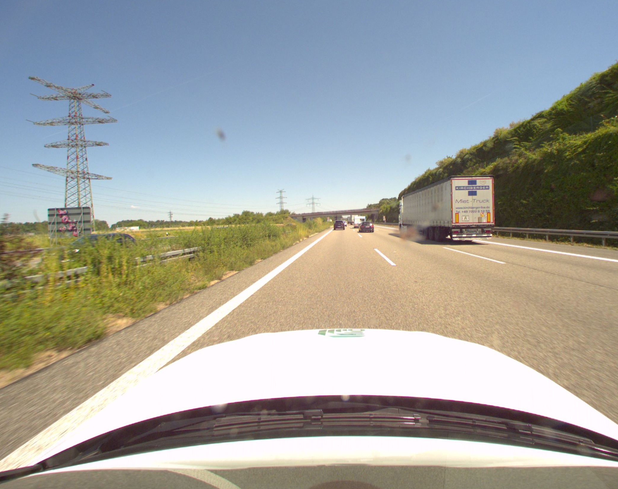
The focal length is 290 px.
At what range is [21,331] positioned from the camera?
3.97 metres

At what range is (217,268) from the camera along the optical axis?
897cm

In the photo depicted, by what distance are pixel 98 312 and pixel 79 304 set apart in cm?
41

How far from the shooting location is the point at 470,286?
20.1 feet

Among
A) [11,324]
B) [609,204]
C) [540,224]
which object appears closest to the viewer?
[11,324]

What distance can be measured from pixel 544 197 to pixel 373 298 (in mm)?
23557

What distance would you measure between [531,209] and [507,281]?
20.7 m

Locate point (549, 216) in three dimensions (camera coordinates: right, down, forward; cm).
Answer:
(1797, -204, 1970)

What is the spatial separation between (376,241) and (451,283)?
14.3 m

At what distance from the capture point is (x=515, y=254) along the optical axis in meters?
11.1

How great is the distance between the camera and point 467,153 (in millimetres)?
48701

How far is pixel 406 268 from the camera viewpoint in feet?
29.1

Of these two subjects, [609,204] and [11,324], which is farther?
[609,204]

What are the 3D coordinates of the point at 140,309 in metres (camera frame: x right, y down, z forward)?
(-2.76, 1.04, 5.24)

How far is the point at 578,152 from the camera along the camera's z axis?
18.0 meters

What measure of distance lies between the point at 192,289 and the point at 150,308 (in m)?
1.53

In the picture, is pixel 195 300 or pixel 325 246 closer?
pixel 195 300

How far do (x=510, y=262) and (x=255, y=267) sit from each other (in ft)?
27.9

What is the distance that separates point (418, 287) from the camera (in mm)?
6327

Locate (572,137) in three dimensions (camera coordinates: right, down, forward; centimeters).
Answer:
(1993, -786, 1926)

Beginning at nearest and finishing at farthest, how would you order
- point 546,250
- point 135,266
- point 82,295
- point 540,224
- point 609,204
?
point 82,295
point 135,266
point 546,250
point 609,204
point 540,224

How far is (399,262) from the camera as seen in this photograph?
33.0ft

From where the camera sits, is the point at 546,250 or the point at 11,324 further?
the point at 546,250
